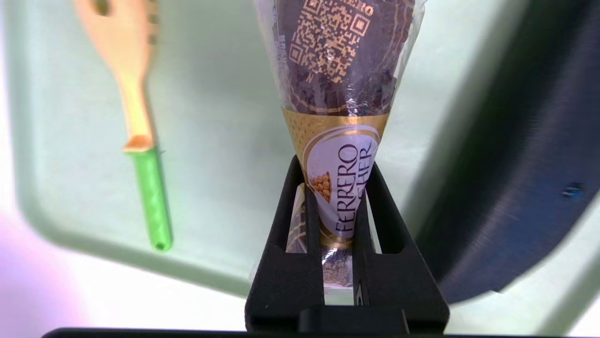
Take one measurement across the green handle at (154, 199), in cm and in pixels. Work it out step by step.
True span ≈ 1.6 cm
Endpoints: (142, 203), (165, 197)
Span in pixels = √((165 − 142)² + (203 − 197)²) = 24 px
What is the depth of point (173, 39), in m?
0.168
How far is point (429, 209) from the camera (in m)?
0.192
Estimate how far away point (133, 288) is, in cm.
23.4
